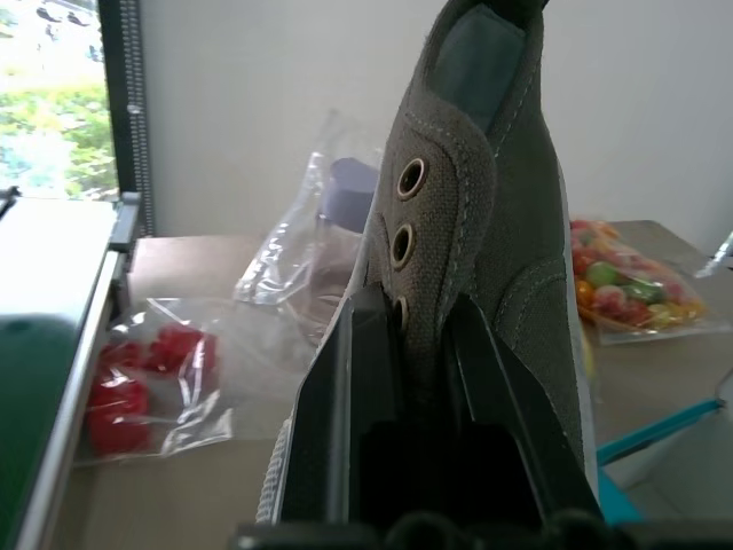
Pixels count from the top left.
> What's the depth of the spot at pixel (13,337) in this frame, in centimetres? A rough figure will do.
Close to 24 centimetres.
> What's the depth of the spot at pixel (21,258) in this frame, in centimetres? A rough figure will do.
Close to 30 centimetres.
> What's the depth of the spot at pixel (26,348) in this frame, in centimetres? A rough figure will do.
Close to 24 centimetres.
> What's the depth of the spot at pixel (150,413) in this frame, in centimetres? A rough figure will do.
Close to 28 centimetres.
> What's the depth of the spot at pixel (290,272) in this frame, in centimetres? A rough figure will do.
Close to 41 centimetres.
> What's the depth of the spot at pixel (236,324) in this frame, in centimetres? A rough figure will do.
Close to 36 centimetres.
